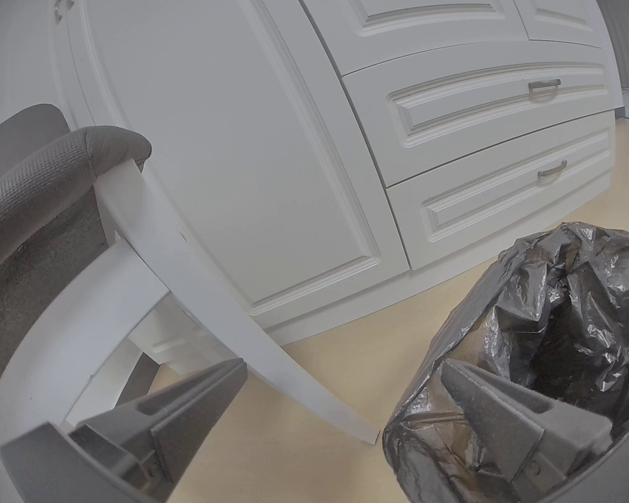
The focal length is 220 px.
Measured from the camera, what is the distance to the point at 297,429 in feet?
1.072

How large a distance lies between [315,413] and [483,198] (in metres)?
0.439

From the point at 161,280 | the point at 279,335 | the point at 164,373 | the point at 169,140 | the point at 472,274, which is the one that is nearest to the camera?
the point at 161,280

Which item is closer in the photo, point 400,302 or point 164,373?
point 400,302

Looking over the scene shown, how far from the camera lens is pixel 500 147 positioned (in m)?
0.280

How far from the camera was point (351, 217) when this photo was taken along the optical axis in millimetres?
355

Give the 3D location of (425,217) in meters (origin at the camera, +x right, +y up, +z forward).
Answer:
(0.197, 0.062, 0.353)

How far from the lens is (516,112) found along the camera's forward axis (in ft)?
0.800

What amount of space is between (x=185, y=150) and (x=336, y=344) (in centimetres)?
47.3

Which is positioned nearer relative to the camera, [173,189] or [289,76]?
[289,76]

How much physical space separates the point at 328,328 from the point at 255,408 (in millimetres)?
249

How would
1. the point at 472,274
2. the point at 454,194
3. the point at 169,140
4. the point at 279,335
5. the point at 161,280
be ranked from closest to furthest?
the point at 161,280 → the point at 169,140 → the point at 454,194 → the point at 472,274 → the point at 279,335

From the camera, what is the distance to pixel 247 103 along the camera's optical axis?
27.3 centimetres

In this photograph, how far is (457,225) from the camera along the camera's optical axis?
1.179 feet

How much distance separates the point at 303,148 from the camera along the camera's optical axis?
1.000 feet

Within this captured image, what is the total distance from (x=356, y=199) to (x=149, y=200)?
292 mm

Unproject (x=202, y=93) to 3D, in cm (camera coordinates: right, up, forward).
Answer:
(-17.3, 23.4, 26.3)

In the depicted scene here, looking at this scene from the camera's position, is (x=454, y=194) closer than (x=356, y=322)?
Yes

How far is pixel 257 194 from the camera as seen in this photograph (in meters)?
0.338

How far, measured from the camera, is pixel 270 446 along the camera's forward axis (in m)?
0.316

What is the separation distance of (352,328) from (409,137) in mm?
401

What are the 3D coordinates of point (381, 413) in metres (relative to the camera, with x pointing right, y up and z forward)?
(0.101, -0.265, 0.285)

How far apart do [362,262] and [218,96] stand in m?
0.366
